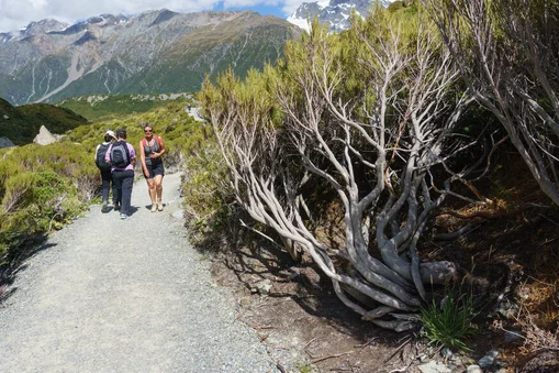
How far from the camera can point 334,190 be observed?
25.0ft

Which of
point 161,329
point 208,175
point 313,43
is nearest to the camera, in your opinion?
point 161,329

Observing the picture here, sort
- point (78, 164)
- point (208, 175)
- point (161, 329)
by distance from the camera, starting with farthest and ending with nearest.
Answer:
point (78, 164)
point (208, 175)
point (161, 329)

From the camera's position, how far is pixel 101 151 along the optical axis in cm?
902

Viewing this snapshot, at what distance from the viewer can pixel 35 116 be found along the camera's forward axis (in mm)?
48723

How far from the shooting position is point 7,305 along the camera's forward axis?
5.36m

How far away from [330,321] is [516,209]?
2.68 metres

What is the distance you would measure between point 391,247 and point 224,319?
2.60 m

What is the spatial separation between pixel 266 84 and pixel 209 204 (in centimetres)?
318

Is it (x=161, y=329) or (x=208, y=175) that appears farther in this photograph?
(x=208, y=175)

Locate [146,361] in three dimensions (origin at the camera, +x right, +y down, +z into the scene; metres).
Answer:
(-1.61, 2.10, 4.32)

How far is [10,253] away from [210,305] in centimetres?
455

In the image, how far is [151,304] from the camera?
18.3 ft

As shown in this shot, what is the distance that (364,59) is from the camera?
19.5 ft

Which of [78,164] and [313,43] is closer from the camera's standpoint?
[313,43]

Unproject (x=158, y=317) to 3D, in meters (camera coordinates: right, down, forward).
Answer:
(-1.77, 1.91, 5.24)

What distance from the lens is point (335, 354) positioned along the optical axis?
426 centimetres

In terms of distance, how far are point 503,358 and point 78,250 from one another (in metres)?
7.28

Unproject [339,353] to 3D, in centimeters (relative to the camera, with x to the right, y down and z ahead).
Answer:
(69, 193, 426)

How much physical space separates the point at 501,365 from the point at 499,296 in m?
0.83

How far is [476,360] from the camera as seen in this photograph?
3.49m

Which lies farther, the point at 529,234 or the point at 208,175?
the point at 208,175

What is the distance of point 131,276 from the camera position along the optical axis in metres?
6.35
